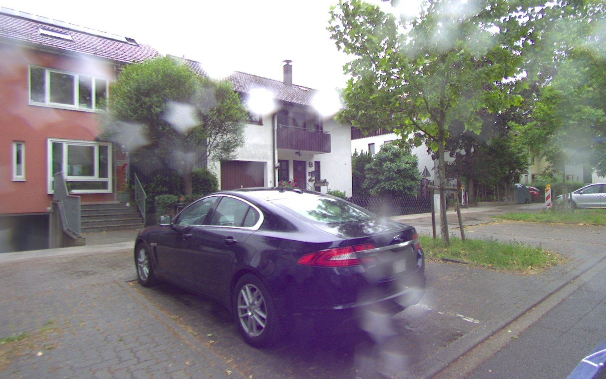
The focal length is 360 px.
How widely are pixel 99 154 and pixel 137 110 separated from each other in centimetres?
933

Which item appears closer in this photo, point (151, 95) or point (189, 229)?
point (189, 229)

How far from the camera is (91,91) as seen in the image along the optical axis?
14.9 m

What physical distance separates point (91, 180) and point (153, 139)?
589cm

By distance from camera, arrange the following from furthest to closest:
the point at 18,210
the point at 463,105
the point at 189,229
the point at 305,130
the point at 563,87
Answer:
the point at 305,130
the point at 563,87
the point at 18,210
the point at 463,105
the point at 189,229

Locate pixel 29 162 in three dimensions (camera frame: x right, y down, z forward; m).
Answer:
(-10.28, -0.99, 13.52)

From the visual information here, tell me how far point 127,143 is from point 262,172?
294 inches

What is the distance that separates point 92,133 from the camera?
14771 millimetres

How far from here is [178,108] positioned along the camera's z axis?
11.9 metres

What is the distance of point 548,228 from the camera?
1219 cm

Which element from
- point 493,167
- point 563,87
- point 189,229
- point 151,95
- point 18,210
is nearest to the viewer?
point 189,229

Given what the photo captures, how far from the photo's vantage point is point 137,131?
10459 millimetres

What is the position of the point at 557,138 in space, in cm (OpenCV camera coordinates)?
(1093, -212, 1506)

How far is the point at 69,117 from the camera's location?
14343 mm

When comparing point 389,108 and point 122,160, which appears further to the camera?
point 122,160

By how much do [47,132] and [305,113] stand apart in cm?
1232

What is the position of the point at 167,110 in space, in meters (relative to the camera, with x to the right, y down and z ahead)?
(-3.96, -2.21, 10.43)

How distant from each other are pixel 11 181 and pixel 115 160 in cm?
350

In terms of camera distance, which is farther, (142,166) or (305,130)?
(305,130)

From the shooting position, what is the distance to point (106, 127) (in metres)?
10.9

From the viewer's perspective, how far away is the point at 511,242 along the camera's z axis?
26.8 ft

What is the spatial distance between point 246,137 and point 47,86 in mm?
7931

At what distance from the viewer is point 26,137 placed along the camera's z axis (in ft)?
44.2
